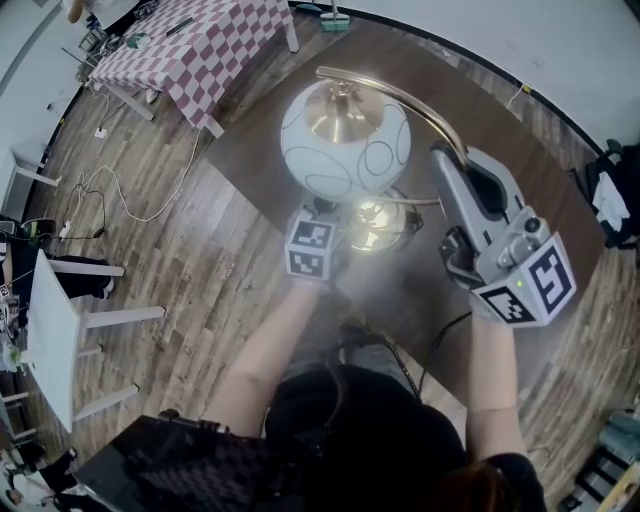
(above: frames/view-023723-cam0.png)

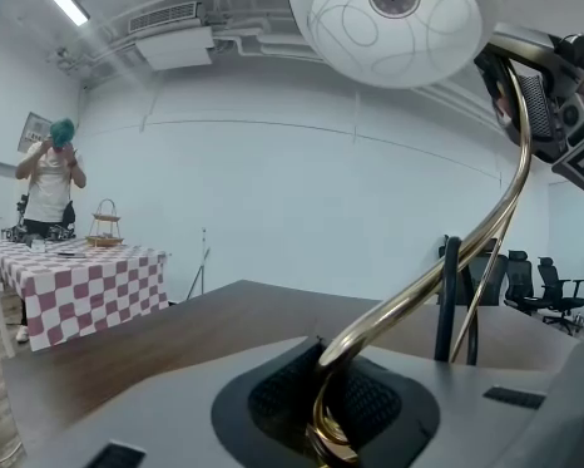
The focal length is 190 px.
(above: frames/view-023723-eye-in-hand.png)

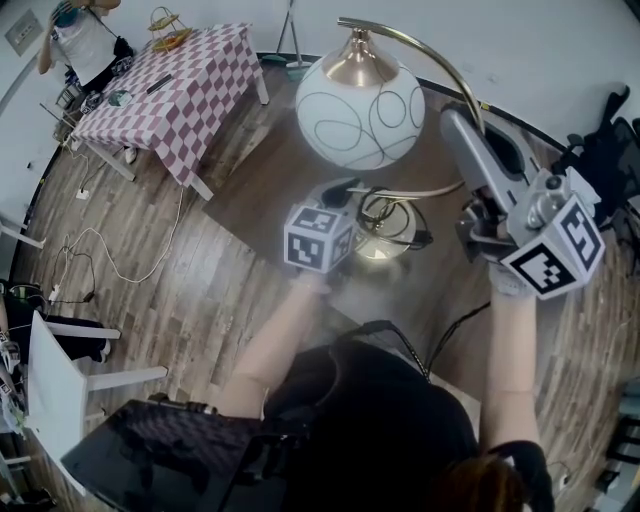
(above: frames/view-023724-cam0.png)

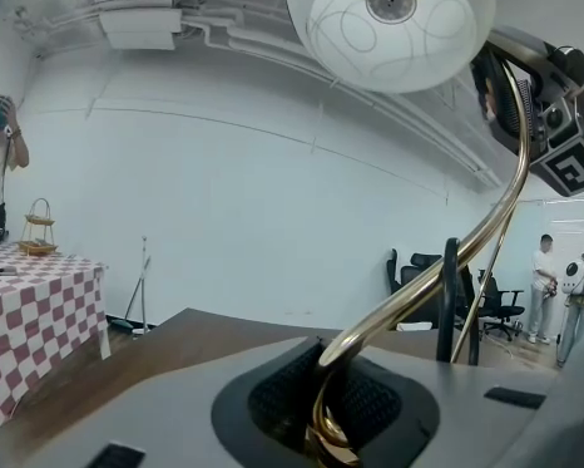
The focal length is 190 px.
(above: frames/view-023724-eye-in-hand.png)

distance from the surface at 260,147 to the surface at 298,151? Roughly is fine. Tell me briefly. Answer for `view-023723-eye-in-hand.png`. 0.4m or so.
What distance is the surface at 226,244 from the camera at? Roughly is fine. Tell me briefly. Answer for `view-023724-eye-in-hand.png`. Estimated at 1.7m.
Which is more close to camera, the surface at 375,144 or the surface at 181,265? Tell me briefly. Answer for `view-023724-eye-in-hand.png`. That's the surface at 181,265.
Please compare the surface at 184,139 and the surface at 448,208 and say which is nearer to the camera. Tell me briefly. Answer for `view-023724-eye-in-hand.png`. The surface at 184,139.
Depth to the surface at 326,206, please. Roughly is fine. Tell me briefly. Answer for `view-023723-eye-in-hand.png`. Roughly 1.8m from the viewpoint.
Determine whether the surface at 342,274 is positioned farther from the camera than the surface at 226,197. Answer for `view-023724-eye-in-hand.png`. Yes
